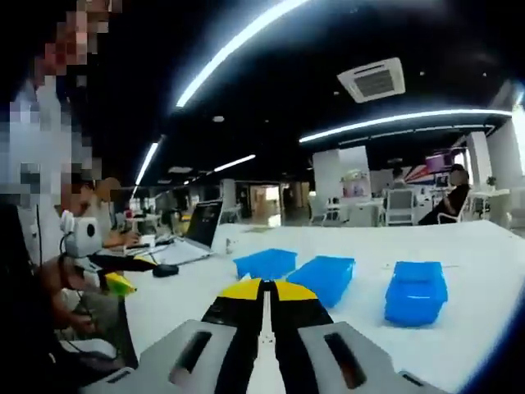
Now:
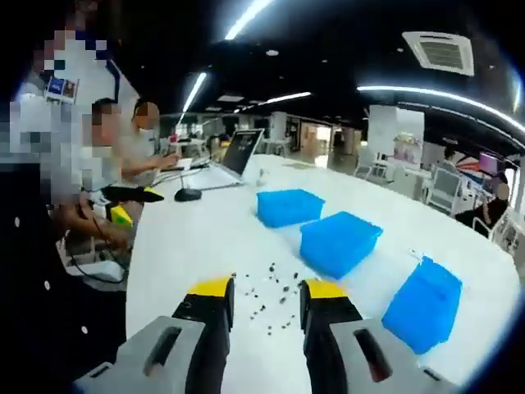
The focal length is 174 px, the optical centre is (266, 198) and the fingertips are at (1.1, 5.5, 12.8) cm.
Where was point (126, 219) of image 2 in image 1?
[126, 284]
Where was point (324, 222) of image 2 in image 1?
[302, 270]
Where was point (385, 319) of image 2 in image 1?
[387, 317]
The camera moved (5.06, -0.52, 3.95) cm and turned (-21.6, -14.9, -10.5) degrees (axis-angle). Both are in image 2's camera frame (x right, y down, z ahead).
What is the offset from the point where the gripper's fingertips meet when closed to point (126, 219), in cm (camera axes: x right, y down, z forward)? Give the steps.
In image 1: (126, 284)
Lens distortion: too large to triangulate
Estimated depth ≈ 19.2 cm
Right of the camera ≈ -20.4 cm
Down from the camera ≈ 3.1 cm
Offset = (right, down, depth) - fingertips = (-20.4, 3.1, 19.2) - (1.1, 5.5, 12.8) = (-21.5, -2.4, 6.4) cm
Is that point where the fingertips would close? no
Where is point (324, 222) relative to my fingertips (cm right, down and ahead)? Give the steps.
In image 1: (302, 270)
Lens distortion: too large to triangulate
Estimated depth ≈ 35.8 cm
Right of the camera ≈ 12.5 cm
Down from the camera ≈ 5.2 cm
Offset = (right, down, depth) - fingertips = (12.5, 5.2, 35.8) - (1.1, 5.5, 12.8) = (11.4, -0.3, 23.0) cm
Is that point where the fingertips would close? no
